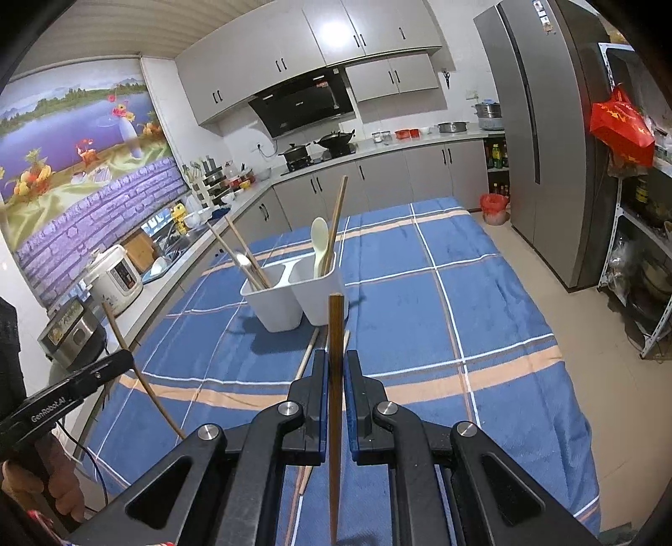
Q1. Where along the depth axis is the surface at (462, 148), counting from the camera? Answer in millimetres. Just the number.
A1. 1772

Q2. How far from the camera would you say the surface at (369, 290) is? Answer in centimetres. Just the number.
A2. 44.3

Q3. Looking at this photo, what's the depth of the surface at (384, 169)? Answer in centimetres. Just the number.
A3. 201.3

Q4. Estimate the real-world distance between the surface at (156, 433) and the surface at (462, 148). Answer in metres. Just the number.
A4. 2.512

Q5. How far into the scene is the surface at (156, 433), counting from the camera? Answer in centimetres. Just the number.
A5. 30.9

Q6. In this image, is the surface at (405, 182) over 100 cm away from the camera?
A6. Yes

